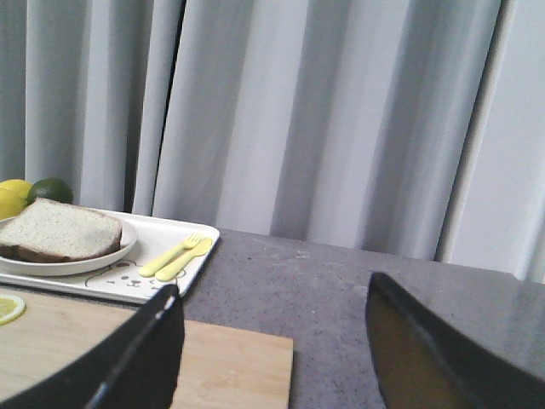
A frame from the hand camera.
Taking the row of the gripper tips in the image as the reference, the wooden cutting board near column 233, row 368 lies below it.
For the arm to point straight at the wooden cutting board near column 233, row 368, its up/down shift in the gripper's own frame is 20 centimeters down.
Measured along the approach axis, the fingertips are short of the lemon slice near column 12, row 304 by 26 centimeters.
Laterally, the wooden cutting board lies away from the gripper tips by 4 centimeters left.
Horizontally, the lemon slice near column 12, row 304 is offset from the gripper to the left.
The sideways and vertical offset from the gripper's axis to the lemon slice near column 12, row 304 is 26 centimeters left and 18 centimeters down.
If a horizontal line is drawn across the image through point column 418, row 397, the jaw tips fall above it.
